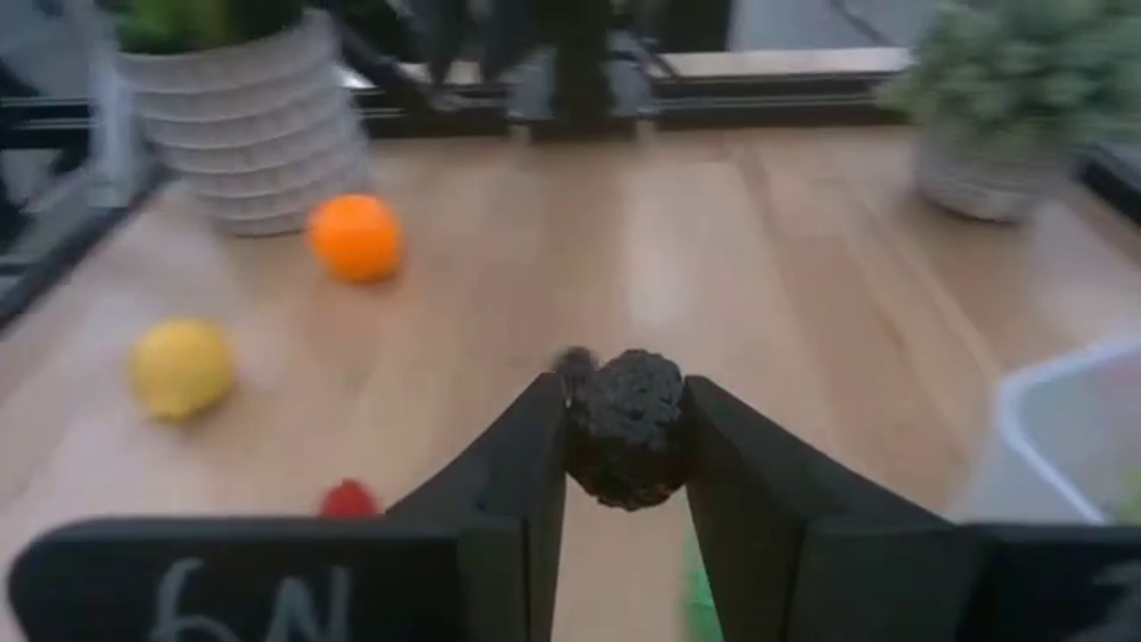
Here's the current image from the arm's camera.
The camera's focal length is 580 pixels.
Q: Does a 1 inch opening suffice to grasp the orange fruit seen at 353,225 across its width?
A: No.
